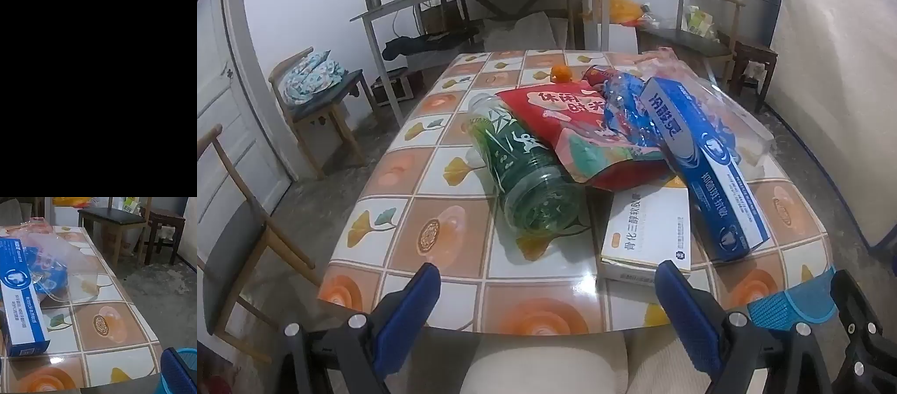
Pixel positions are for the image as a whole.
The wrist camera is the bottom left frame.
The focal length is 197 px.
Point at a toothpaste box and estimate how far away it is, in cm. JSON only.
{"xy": [21, 297], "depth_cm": 24.4}
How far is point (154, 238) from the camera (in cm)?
143.1
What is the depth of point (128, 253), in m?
1.692
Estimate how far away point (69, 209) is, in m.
1.796
